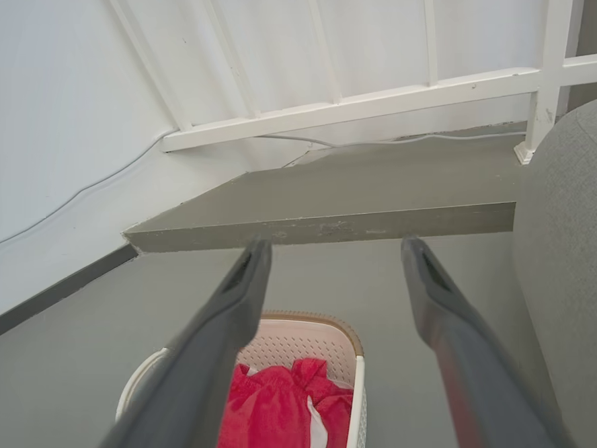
Is it the basket at (311, 348) or pixel (84, 32) that's farther from the camera?
Answer: pixel (84, 32)
Guess how far pixel (508, 25) is from the lens.
Answer: 68.3 centimeters
How far away does pixel (158, 207) sit from the point where this was shot?
Answer: 90.9 centimeters
Tell me how far into the scene pixel (160, 181) sits, measured from the camera.
Answer: 87.9 centimeters
Estimate how far from the lens pixel (451, 155) is.
Answer: 71.8 centimeters
the depth at pixel (58, 87)?
Answer: 69.5 centimeters
The basket at (311, 348) and pixel (508, 25): distance?
Answer: 80.3 centimeters
Please tell me the depth of pixel (474, 396) as seen from the camera.
Answer: 5.9 centimeters
